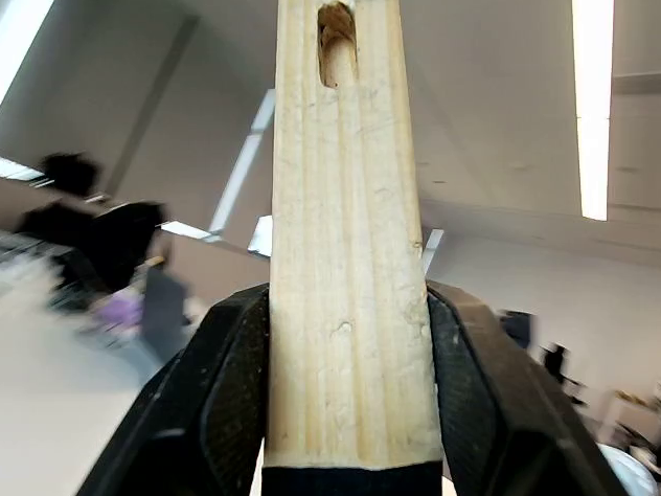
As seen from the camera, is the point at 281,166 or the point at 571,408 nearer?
the point at 571,408

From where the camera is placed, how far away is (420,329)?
74 mm

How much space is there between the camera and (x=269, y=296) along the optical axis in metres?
0.08

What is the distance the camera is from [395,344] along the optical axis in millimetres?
74

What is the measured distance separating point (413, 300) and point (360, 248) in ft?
0.06

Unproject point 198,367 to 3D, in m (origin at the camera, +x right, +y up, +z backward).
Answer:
(-0.024, -0.022, -0.057)

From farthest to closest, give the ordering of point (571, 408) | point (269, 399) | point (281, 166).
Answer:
point (281, 166), point (269, 399), point (571, 408)

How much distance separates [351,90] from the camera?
0.326ft

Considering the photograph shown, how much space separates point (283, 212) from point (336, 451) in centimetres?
6.1

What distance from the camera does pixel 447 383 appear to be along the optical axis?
65mm

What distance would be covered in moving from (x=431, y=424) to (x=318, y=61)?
0.11 metres

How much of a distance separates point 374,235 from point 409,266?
0.01 metres

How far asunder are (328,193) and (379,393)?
0.178 ft

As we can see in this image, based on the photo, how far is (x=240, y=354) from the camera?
6.3cm

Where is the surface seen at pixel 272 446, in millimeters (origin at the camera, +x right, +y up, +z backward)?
(-13, -45, -70)

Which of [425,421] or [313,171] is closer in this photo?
[425,421]

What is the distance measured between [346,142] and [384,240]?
0.03 metres

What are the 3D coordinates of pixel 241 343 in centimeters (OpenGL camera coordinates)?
(-1.8, -2.0, -6.4)

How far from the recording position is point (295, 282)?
0.08m

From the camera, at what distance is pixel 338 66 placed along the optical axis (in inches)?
4.19

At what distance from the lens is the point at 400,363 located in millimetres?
72

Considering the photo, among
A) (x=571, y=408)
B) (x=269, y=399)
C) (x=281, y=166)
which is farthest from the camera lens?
(x=281, y=166)

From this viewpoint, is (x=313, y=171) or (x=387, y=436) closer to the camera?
(x=387, y=436)
